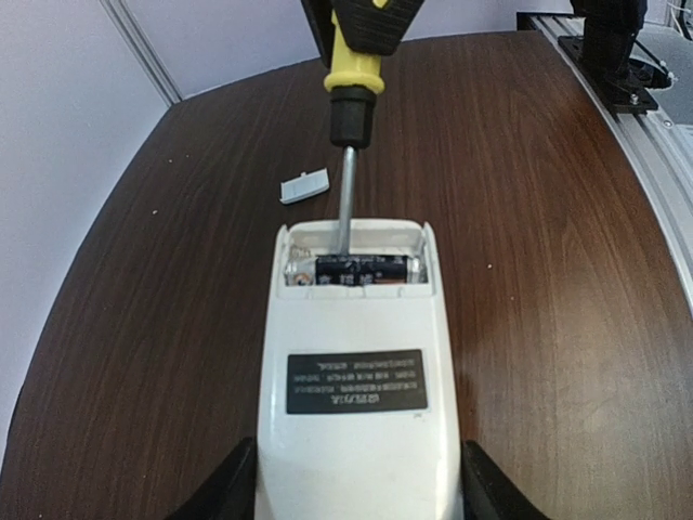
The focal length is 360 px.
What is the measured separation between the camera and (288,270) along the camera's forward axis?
0.376 feet

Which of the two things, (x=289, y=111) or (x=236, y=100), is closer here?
(x=289, y=111)

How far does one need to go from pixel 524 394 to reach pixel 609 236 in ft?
0.47

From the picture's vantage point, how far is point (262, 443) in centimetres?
8.4

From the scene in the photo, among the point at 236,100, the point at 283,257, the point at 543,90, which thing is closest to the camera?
the point at 283,257

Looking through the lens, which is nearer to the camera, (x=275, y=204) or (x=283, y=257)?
(x=283, y=257)

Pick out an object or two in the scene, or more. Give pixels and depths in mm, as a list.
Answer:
- dark battery (363, 268): 113 mm
- remote control (357, 325): 101 mm

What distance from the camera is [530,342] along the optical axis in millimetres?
214

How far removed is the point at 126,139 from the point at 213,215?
37.1 centimetres

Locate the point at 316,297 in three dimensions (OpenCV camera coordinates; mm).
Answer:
(-12, 8, 106)

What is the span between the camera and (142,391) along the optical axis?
273 millimetres

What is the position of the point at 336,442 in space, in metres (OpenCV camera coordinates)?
(-0.005, 0.042, 0.083)

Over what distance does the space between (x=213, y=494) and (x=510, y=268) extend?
237 mm

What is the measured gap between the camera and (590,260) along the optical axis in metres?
0.23

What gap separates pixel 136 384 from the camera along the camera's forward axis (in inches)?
10.96

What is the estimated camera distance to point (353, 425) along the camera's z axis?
0.281 ft

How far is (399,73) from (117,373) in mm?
489

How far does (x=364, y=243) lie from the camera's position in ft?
0.41
